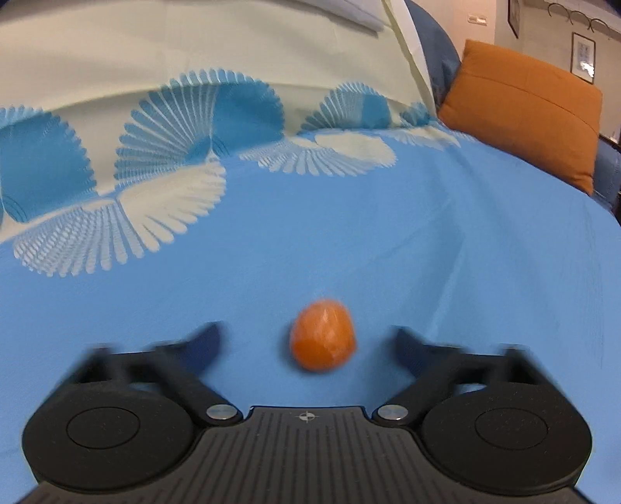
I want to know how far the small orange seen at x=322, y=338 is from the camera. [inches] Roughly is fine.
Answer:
5 inches
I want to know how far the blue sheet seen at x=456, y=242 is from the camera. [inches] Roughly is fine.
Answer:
9 inches
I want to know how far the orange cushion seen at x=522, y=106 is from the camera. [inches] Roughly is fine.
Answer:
22 inches
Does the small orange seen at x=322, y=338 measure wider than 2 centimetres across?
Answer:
yes
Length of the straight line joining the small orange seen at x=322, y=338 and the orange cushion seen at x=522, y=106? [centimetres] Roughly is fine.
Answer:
89 centimetres
